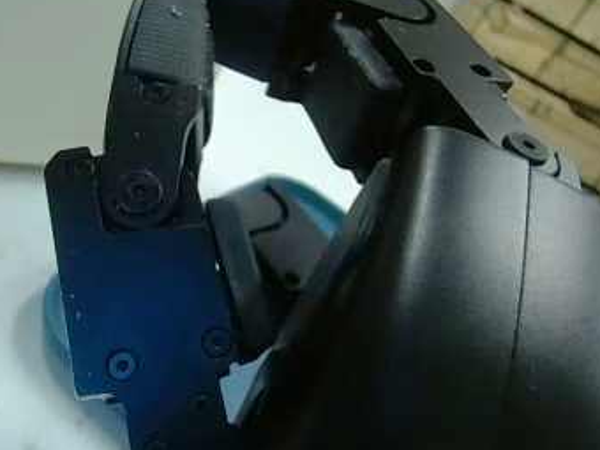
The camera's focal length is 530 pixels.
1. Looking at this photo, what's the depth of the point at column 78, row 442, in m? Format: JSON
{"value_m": 0.18}
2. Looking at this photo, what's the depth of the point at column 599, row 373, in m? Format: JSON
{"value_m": 0.07}
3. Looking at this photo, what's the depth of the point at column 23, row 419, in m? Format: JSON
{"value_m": 0.18}
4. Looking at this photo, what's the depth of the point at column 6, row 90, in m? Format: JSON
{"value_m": 0.24}
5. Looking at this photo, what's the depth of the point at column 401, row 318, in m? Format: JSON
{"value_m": 0.06}
